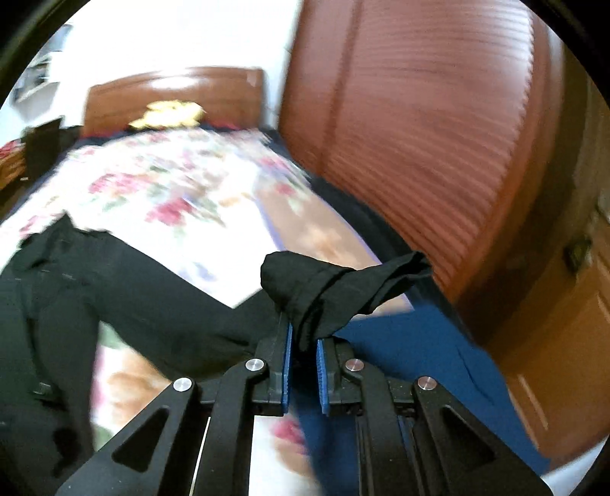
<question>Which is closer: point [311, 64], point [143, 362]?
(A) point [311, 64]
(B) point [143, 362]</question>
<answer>B</answer>
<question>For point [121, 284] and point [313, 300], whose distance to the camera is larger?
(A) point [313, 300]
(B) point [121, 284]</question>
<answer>B</answer>
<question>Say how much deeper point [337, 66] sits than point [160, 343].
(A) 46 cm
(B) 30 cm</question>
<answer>A</answer>
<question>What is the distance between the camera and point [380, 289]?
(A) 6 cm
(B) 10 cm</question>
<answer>B</answer>
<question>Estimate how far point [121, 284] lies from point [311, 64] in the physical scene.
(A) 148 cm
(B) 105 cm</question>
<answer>B</answer>
